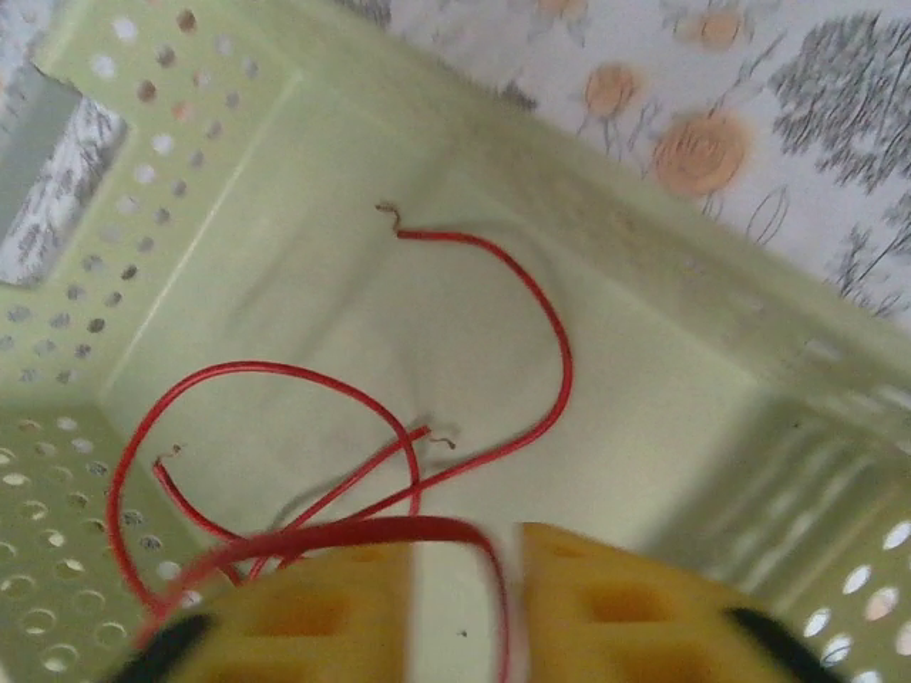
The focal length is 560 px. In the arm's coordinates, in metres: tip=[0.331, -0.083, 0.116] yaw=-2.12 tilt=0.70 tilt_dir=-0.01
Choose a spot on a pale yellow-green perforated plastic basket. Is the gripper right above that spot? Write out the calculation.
Pale yellow-green perforated plastic basket: pixel (729, 444)
Spot straight below the gripper: (580, 490)
Gap right in the picture: about 0.045 m
Gap up in the picture: about 0.015 m
Picture right, in the arm's axes = (cos(yaw), sin(yaw)) = (cos(-2.12), sin(-2.12)) = (-0.522, -0.853)
Picture up, in the arm's axes = (-sin(yaw), cos(yaw)) = (0.853, -0.522)
Move = gap right * picture right + gap up * picture up = 0.045 * (-0.522, -0.853) + 0.015 * (0.853, -0.522) = (-0.011, -0.046) m
Target = tip + move = (0.331, -0.083) + (-0.011, -0.046) = (0.320, -0.129) m
Distance to move = sqrt((-0.011)^2 + (-0.046)^2) = 0.047 m
Lined up (within 0.02 m)? 0.047 >= 0.02, so no
